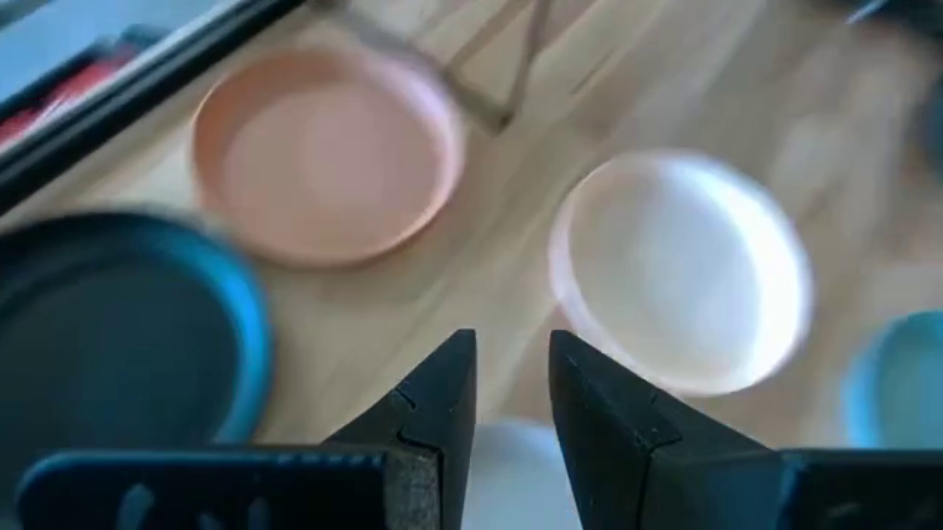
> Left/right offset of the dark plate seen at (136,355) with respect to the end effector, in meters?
Maybe 0.21 m to the left.
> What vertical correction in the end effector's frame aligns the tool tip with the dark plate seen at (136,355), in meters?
It's 0.09 m down.
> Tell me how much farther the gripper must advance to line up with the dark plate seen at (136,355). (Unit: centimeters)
Roughly 15 cm.
